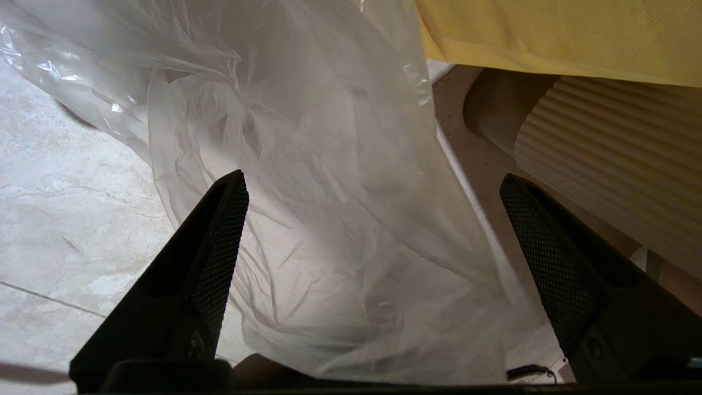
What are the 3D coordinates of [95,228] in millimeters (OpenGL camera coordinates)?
(-276, -34, -378)

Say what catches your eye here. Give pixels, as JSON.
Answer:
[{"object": "crinkly bag", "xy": [329, 192]}]

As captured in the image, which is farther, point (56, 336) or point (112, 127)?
point (56, 336)

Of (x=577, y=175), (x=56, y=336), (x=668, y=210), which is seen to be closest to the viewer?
(x=668, y=210)

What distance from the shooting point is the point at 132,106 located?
1.059 ft

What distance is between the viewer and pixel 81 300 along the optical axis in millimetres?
415

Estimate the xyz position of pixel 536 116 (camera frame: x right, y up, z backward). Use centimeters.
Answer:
(20.1, 8.9, -38.7)

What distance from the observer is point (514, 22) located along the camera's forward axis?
0.215m

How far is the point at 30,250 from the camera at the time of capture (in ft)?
1.193

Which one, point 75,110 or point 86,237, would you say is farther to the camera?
point 86,237

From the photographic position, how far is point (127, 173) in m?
0.362

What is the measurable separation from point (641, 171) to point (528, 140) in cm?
11.7

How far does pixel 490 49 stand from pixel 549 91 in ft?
0.521

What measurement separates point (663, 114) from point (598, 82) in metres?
0.072

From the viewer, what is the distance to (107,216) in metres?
0.377

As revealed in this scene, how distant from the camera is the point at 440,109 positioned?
0.484 metres

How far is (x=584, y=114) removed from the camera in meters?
0.348

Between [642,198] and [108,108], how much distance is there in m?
0.484
